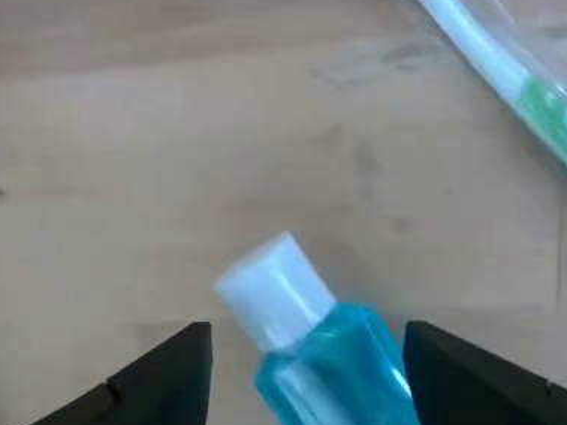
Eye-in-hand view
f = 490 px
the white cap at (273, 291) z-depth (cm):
12.6
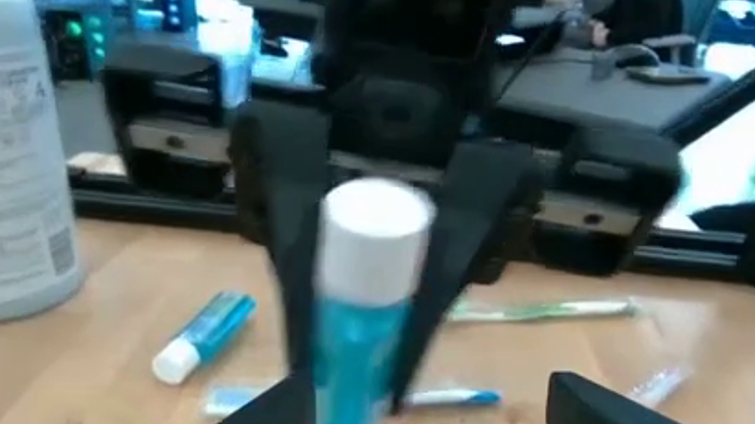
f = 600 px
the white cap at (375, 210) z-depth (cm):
12.8
